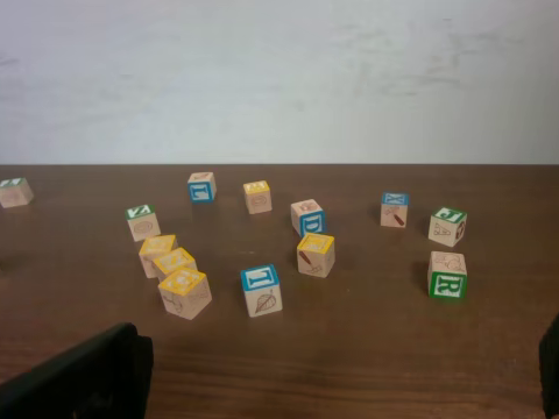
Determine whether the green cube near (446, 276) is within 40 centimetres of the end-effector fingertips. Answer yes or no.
Yes.

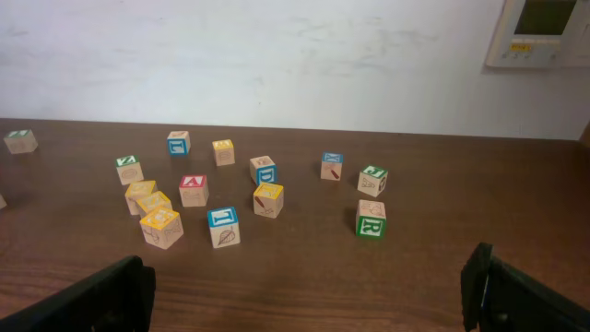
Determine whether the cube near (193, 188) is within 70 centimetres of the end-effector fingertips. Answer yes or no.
Yes.

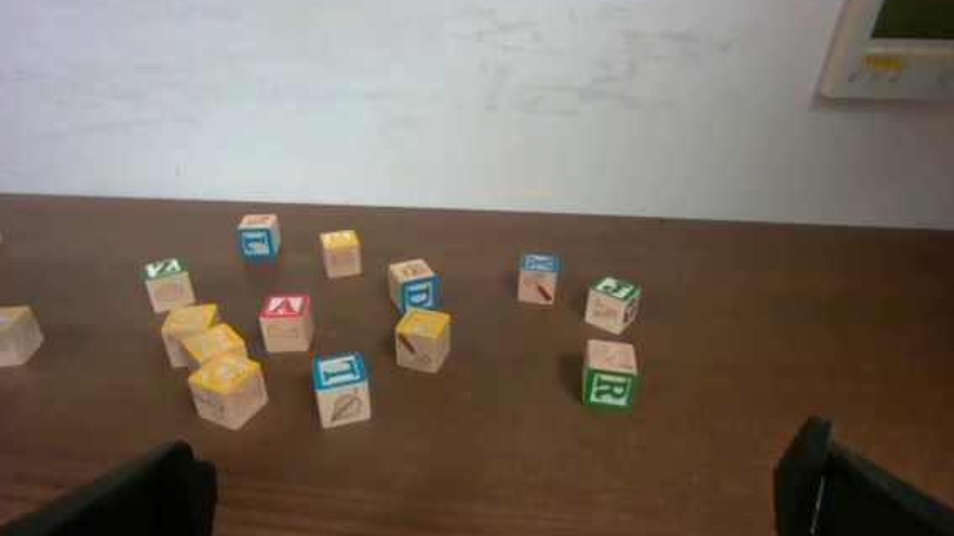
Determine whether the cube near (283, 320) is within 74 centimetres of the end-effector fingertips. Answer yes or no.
Yes.

